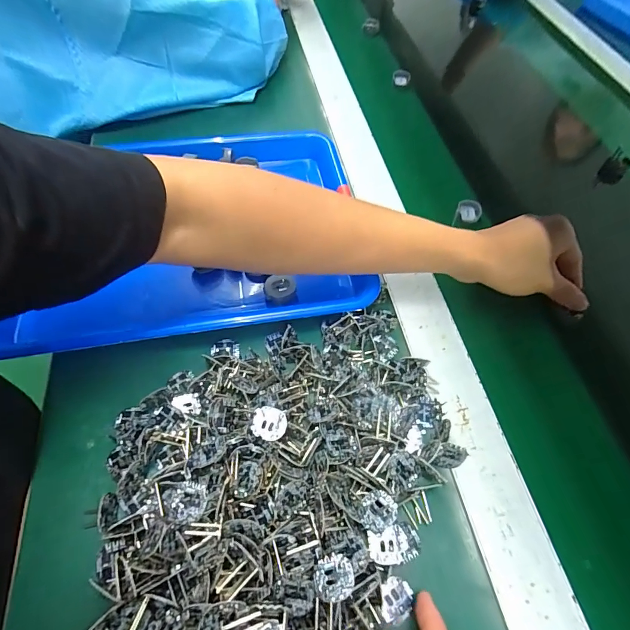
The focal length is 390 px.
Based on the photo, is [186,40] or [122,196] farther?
[186,40]

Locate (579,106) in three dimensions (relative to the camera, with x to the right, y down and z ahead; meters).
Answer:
(0.764, -0.603, 1.127)

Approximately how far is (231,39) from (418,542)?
57.8 centimetres

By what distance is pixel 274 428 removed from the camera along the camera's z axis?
0.918ft

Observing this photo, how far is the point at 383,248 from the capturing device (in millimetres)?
301

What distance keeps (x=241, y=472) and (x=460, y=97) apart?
51.86 inches

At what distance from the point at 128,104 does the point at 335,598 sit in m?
0.56

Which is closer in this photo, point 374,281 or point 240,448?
point 240,448

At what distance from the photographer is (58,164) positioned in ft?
0.65

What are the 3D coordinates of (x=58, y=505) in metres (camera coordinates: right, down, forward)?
(-0.174, 0.130, 0.267)

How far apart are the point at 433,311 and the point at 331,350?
110 millimetres

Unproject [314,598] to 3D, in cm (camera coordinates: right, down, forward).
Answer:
(0.0, 16.0, 22.1)

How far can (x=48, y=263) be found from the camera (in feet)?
0.66

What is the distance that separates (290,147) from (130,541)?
416 mm

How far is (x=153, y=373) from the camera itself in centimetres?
32.3

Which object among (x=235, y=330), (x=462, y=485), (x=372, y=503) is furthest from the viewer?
(x=235, y=330)

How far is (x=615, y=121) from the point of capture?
112.0cm

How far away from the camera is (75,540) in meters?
0.26

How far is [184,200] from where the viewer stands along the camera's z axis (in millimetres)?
251

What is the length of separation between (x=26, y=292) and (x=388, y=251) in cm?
23.2

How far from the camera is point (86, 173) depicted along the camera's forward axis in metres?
0.21

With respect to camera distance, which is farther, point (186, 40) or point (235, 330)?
point (186, 40)

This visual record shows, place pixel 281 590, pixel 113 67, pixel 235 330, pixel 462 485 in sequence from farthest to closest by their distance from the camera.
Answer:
pixel 113 67, pixel 235 330, pixel 462 485, pixel 281 590
